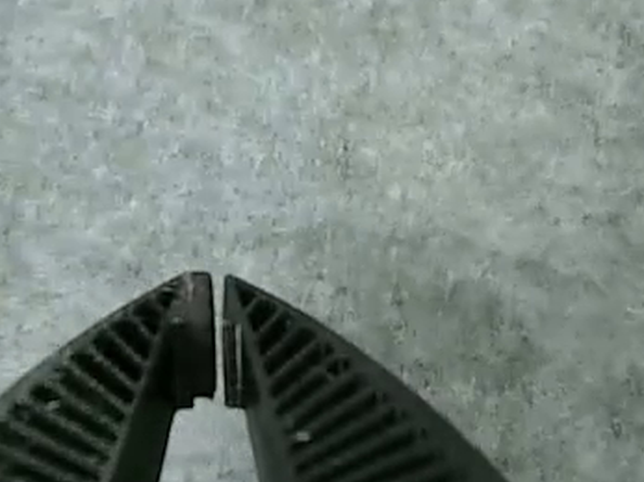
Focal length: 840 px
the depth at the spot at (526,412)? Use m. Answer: 0.171 m
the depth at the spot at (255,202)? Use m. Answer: 0.180 m
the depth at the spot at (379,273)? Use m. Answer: 0.177 m
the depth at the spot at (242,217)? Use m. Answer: 0.180 m
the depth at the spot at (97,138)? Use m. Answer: 0.184 m
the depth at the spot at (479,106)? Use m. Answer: 0.185 m
